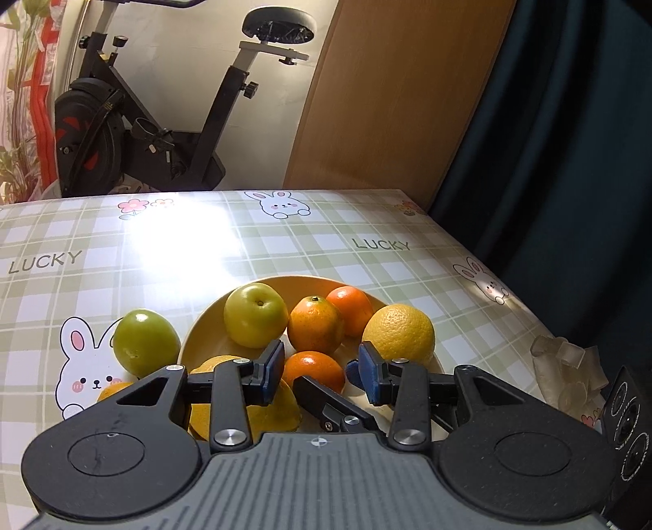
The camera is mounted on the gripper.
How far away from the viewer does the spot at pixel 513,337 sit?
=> I'd estimate 12.6 inches.
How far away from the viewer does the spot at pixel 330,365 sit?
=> I'd estimate 7.3 inches.
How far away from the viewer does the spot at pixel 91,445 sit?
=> I'd estimate 1.8 inches.
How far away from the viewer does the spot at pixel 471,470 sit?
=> I'd estimate 1.8 inches.
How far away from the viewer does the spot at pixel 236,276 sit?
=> I'd estimate 10.9 inches.
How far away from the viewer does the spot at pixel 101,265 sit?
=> I'd estimate 9.2 inches.
